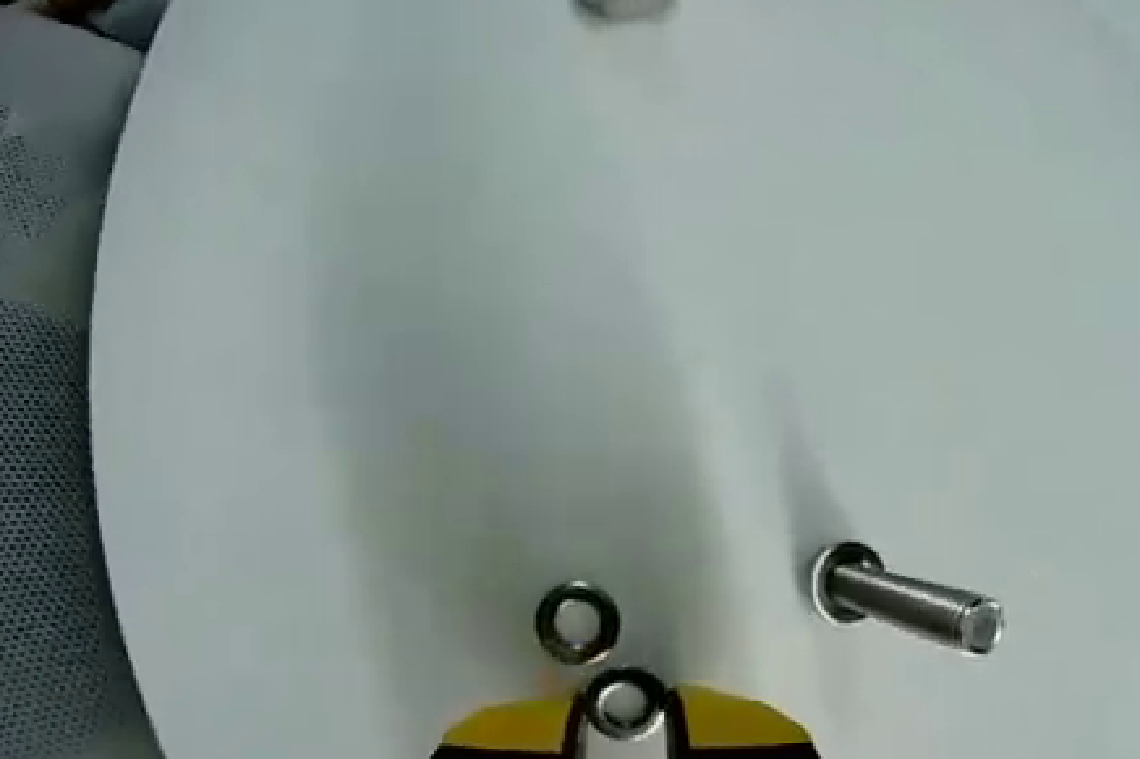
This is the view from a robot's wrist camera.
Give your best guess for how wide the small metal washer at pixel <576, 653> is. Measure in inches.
0.8in

